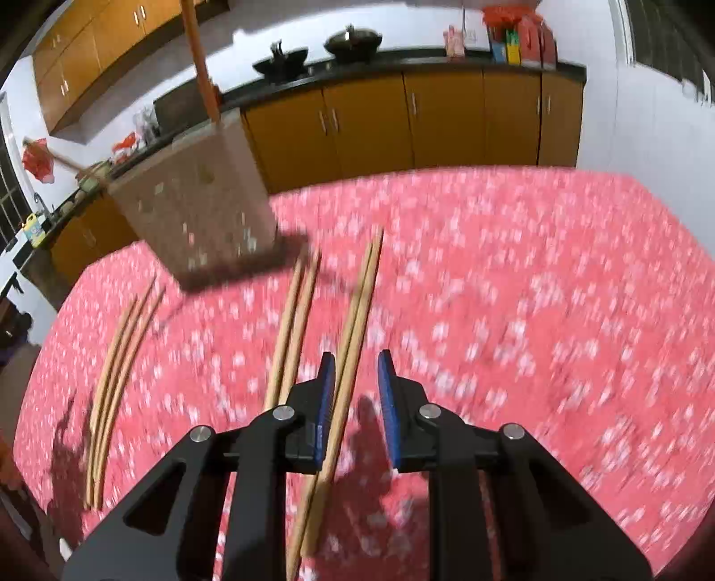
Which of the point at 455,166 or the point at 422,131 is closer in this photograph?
the point at 422,131

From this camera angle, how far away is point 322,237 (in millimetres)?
276

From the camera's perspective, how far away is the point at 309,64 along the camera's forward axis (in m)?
1.243

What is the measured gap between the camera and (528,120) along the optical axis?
1089mm

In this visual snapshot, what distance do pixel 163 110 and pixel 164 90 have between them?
0.168m

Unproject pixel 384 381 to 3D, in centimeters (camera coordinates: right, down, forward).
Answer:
(1.0, 3.4, 9.9)

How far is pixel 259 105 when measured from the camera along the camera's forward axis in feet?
3.337

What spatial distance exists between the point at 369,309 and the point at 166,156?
0.198 m

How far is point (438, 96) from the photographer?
1.041 m

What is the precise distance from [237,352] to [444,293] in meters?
0.164

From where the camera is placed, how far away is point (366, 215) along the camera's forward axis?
291mm

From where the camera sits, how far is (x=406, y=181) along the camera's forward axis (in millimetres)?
334

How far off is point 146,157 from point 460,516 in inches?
69.06

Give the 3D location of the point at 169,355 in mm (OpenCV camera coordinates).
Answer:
(-171, 59, 204)

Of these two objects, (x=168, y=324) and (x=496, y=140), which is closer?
(x=168, y=324)

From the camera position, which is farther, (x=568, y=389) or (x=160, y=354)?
(x=160, y=354)

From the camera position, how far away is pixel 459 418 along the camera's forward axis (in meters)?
0.074

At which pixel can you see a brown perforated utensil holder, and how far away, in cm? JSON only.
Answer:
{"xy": [197, 201], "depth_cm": 19.1}

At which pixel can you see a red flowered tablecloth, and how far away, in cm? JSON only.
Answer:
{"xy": [514, 277], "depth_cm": 19.7}
